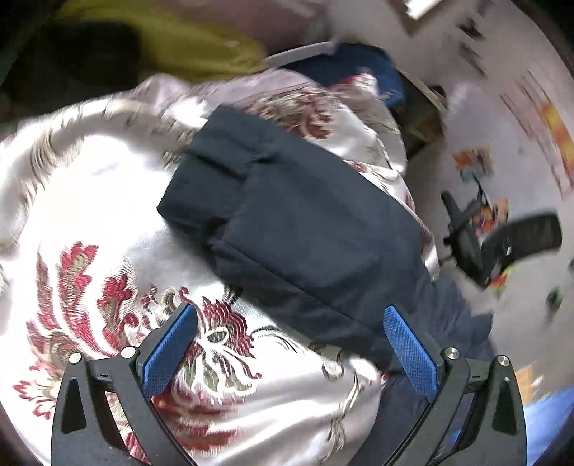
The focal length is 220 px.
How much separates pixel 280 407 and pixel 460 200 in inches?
72.98

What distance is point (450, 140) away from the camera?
1.192 meters

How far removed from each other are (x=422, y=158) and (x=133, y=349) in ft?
6.185

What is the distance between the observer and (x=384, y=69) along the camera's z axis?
0.433 metres

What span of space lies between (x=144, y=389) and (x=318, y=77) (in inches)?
22.08

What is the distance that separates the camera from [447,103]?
1.046 m

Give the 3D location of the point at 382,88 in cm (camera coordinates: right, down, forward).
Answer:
(24.8, -39.9, 43.4)

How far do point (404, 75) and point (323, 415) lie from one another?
779 mm

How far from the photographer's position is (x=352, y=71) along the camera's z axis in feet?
1.304

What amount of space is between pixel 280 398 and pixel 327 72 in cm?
57.8

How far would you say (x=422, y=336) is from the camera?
0.232 feet

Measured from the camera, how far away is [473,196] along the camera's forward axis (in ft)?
3.956

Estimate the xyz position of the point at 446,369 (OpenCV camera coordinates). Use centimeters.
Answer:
(5.6, 4.5, 5.2)

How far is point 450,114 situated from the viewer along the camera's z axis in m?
1.093

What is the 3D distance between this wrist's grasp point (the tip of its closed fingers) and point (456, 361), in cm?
10.0

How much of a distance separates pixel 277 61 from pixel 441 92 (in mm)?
1249

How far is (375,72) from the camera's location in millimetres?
437

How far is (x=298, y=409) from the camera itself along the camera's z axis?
9.0 cm

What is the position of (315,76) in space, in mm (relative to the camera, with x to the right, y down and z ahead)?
(64, -378, 402)
